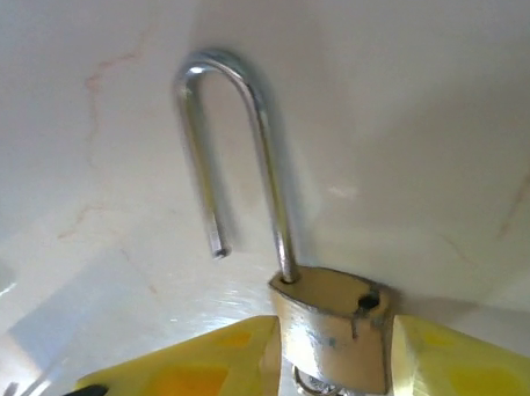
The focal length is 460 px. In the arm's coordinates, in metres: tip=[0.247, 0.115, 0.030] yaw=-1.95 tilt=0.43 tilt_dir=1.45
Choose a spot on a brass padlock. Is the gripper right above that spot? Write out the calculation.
Brass padlock: at (333, 331)
Going straight down, the gripper lands at: (345, 321)
Gap right in the image ≈ -0.002 m
Gap up in the image ≈ -0.002 m
Image right, in the arm's axes = (cos(yaw), sin(yaw)) = (cos(-1.95), sin(-1.95)) = (-0.370, -0.929)
Image up, in the arm's axes = (-sin(yaw), cos(yaw)) = (0.929, -0.370)
Move = gap right × image right + gap up × image up = -0.002 × (-0.370, -0.929) + (-0.002) × (0.929, -0.370) = (-0.001, 0.003) m
Target = tip + move = (0.247, 0.115) + (-0.001, 0.003) = (0.246, 0.118) m
Distance to move = √((-0.001)² + 0.003²) = 0.003 m
Lined up (within 0.02 m)? 0.003 < 0.02, so yes
